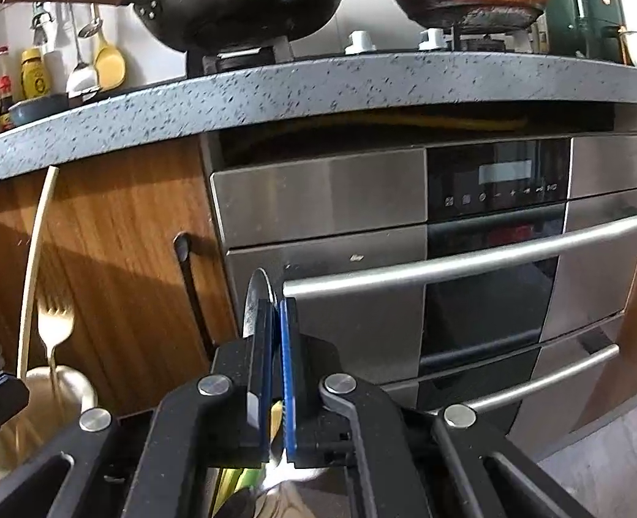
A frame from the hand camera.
Camera distance of the point at (364, 127)? Roughly is fine.
Answer:
Depth: 39 cm.
farther from camera: the point at (512, 375) than the point at (382, 266)? Return a boolean.
Answer:
True
In this photo, does the point at (300, 236) lie less than 22 cm from the point the shot was taken from? Return a boolean.
Answer:
False
So how far away from us is the point at (128, 267) in this picture? Roughly is fine.
Answer:
The depth is 35 cm.
distance camera the point at (527, 170)
Roughly is fine.
Answer:
That's 35 cm.
Tell me the distance from the camera to the point at (425, 376). Roughly is fine.
Answer:
It's about 46 cm away.
The point at (382, 266) from the point at (512, 375), distance? Roughly is fine.
Answer:
Approximately 31 cm.
